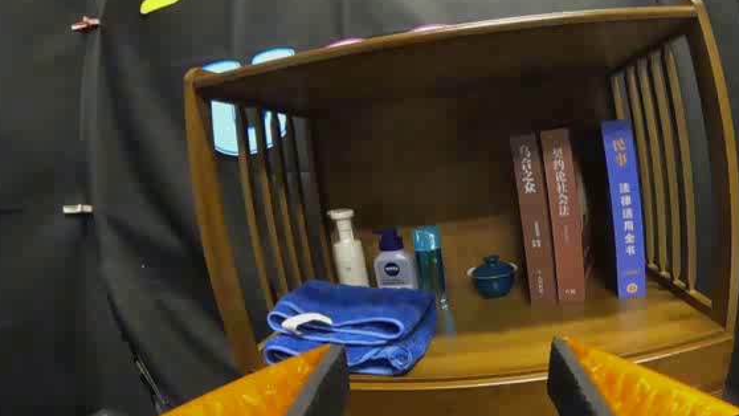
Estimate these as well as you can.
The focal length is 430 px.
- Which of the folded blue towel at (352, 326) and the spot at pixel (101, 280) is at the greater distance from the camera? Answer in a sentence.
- My answer is the spot at pixel (101, 280).
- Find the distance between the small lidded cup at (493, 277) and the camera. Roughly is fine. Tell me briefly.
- Around 61 centimeters.
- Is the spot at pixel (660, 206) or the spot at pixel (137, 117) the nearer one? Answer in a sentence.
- It looks like the spot at pixel (660, 206) is nearer.
